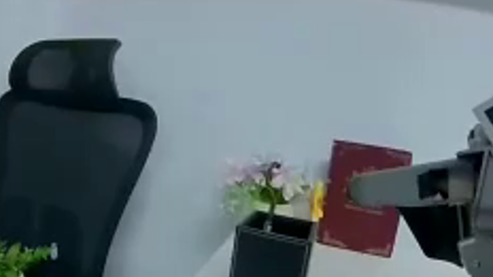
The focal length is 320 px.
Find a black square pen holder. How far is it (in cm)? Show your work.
Pixel: (270, 261)
Edges: (233, 258), (306, 270)
Size in pixels = √((306 - 233)² + (270 - 258)²) = 74 px
Actual size ≈ 8.2 cm
Depth = focal length · actual size / size in pixels = 320 · 8.2 / 74 = 35.5 cm
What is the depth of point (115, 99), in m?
0.685
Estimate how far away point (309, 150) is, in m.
0.731
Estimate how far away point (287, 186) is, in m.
0.597
